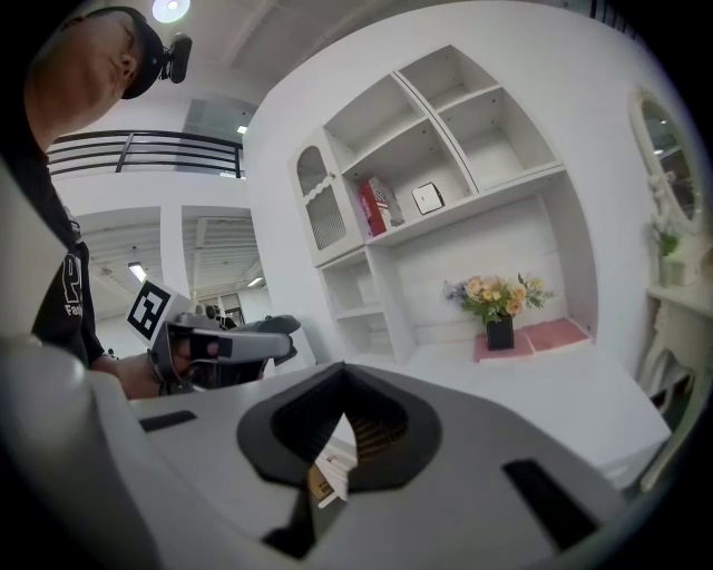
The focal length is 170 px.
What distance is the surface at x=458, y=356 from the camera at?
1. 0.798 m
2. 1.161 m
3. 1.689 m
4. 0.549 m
4.
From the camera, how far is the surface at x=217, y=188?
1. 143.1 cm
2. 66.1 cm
1.
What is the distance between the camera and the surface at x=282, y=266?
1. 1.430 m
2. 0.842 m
1.
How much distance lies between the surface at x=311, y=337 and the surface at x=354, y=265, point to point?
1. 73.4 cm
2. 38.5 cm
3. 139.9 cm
1.
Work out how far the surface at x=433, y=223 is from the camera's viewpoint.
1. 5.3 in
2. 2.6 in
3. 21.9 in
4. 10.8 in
3.
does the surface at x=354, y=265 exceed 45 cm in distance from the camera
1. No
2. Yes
2.
